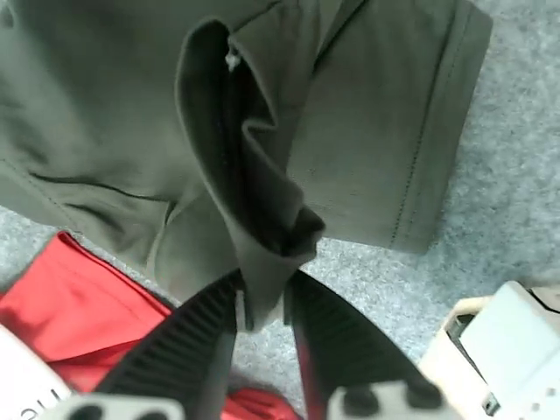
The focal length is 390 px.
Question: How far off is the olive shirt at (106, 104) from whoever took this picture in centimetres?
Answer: Approximately 17.3 cm.

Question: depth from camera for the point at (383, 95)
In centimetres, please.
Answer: That's 18.5 cm.

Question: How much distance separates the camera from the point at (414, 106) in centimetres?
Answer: 18.7 cm.

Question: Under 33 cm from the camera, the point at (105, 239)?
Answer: yes

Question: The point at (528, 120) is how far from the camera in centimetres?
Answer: Estimated at 18.7 cm.

